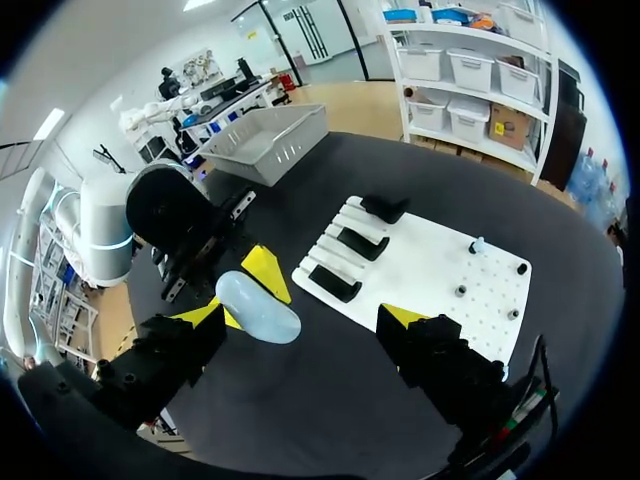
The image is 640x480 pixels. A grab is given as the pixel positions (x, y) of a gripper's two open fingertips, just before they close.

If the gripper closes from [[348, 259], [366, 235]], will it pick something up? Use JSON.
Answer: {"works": true}

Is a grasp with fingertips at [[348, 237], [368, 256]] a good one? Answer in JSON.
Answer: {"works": false, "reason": "too_narrow"}

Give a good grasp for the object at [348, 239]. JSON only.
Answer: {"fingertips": [[354, 262], [371, 236]]}

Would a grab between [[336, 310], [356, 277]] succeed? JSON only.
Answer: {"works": true}

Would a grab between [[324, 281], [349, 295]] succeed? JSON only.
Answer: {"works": false, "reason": "too_narrow"}

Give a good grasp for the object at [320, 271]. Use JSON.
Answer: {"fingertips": [[326, 304], [347, 273]]}

